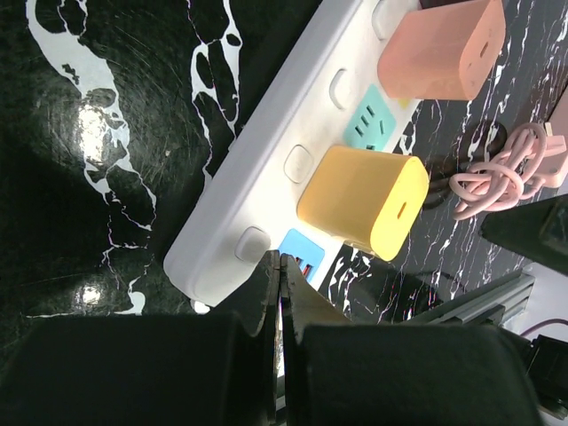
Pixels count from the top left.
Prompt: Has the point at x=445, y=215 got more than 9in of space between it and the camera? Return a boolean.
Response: True

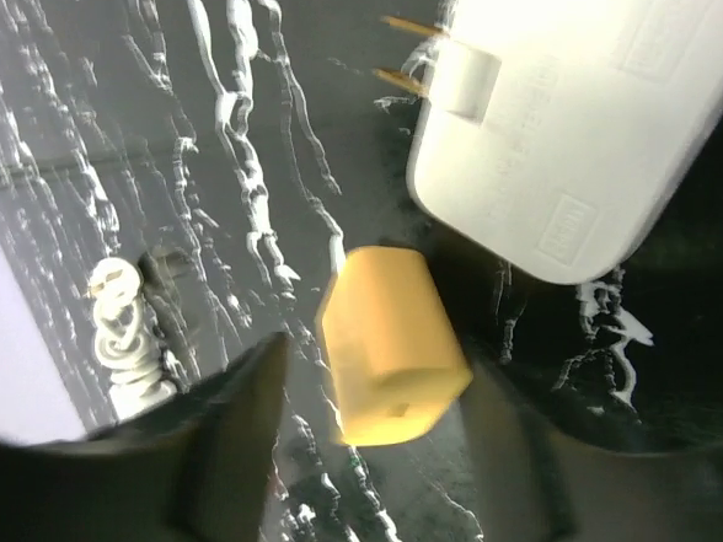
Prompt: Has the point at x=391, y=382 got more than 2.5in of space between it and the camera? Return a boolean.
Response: True

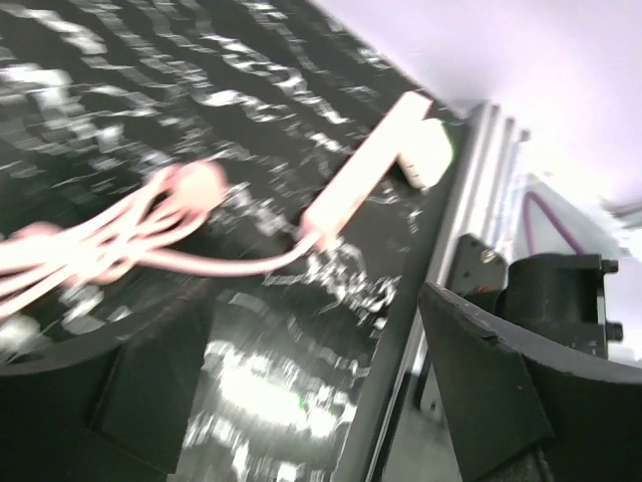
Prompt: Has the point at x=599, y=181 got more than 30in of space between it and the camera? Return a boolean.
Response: False

